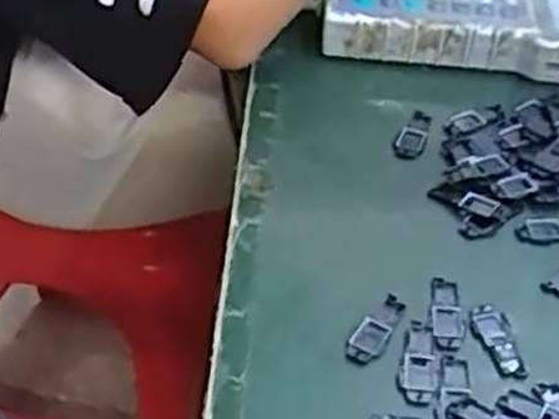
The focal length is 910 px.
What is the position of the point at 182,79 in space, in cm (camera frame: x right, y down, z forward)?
(-7.4, -10.1, 71.5)

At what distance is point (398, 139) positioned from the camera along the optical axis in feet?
1.603

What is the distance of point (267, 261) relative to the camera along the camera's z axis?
0.427 m

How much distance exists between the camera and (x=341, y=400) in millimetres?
373

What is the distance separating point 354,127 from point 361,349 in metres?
0.151

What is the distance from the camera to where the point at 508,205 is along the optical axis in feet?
1.494

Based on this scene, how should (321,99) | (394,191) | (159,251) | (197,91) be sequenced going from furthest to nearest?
1. (159,251)
2. (197,91)
3. (321,99)
4. (394,191)

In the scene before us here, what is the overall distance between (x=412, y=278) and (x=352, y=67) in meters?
0.171

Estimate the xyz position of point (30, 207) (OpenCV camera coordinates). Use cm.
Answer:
(-21.0, -0.1, 78.8)

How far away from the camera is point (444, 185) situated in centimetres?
46.3

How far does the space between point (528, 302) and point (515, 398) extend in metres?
0.056

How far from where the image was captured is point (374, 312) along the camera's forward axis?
0.403 m

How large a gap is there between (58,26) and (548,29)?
0.966ft

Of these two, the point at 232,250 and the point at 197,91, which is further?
the point at 197,91

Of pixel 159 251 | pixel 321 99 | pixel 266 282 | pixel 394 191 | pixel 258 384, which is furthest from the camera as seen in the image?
pixel 159 251

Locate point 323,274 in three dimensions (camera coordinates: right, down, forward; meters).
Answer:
(0.021, 0.030, 0.420)

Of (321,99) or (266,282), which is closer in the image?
(266,282)

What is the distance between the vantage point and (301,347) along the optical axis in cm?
38.8

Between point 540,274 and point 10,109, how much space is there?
45.5cm

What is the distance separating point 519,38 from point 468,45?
0.030 metres

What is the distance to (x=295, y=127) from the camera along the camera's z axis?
19.60 inches

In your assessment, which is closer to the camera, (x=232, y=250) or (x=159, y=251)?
(x=232, y=250)

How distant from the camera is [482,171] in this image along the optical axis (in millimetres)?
468
